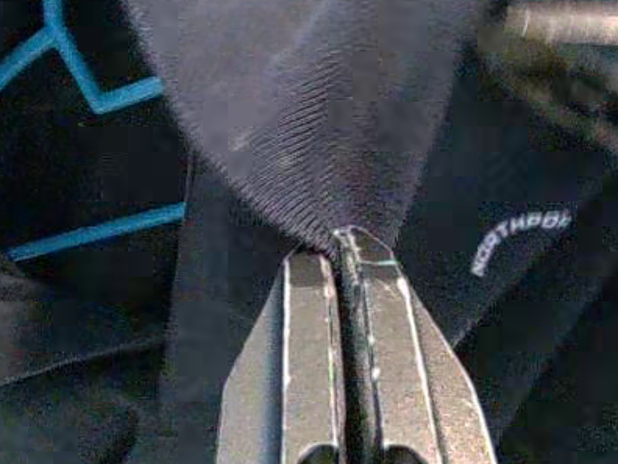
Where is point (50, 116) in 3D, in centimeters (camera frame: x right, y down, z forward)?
(-8.9, -4.0, 21.1)

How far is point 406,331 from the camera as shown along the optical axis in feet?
0.25

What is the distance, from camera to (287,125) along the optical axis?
9.5cm

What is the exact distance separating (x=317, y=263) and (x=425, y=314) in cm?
1.7

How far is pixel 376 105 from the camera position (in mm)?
103

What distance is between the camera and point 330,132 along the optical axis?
0.320 feet

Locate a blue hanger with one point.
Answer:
[77,67]

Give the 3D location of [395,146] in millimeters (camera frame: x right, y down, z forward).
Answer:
(14, -15, 106)

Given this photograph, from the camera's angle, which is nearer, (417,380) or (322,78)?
(417,380)

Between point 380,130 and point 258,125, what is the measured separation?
0.02 m

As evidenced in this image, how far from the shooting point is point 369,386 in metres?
0.07

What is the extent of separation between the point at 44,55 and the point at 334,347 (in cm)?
16.9

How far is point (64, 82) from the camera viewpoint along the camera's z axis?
8.06 inches

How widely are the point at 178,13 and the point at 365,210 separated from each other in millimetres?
47

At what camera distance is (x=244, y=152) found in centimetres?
9.4

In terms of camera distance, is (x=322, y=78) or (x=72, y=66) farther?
(x=72, y=66)

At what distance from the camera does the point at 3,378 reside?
0.22 metres

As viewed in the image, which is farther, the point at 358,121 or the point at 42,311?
the point at 42,311
